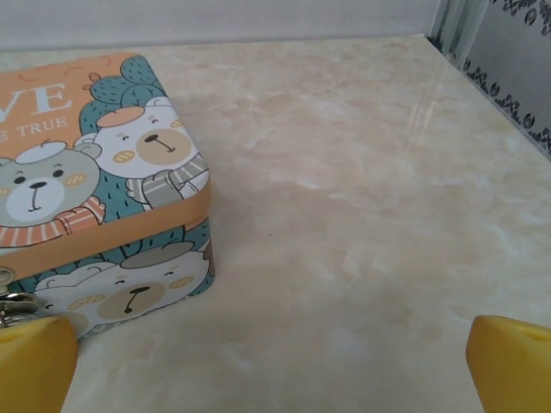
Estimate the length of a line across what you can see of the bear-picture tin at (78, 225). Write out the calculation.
Actual span ~ 14.4 cm
Endpoints: (73, 61), (82, 337)
Span in the image = sqrt((82 - 73)**2 + (337 - 61)**2) = 276 px
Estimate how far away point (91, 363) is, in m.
0.174
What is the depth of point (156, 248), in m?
0.161
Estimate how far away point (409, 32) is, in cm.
47.7
